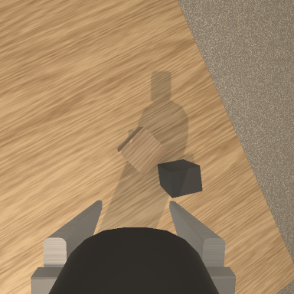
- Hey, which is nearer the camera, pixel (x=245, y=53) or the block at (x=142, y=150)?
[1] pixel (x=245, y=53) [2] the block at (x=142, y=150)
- [2] the block at (x=142, y=150)
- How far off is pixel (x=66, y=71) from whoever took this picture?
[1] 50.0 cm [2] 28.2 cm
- [2] 28.2 cm
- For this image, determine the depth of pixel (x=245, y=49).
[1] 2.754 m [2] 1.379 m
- [2] 1.379 m
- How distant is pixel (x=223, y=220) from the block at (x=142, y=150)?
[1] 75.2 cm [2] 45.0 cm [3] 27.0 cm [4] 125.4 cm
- [3] 27.0 cm
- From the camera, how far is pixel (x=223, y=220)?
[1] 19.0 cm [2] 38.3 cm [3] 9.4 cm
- [2] 38.3 cm
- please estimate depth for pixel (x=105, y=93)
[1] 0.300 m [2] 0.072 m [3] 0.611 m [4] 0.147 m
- [1] 0.300 m
